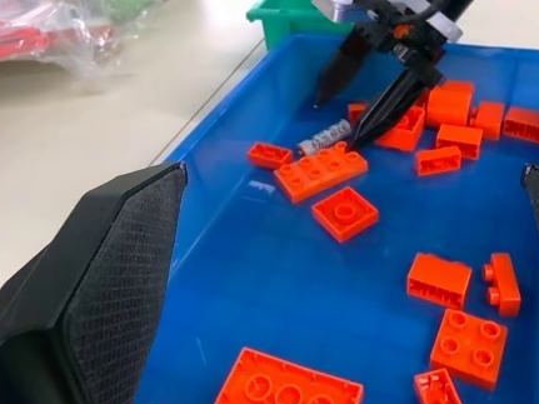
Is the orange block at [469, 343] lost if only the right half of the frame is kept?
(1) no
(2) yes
(1) no

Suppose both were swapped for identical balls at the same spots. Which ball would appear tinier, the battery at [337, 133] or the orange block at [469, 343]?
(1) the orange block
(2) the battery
(2) the battery

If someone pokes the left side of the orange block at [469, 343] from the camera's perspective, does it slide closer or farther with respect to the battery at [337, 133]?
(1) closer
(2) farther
(2) farther

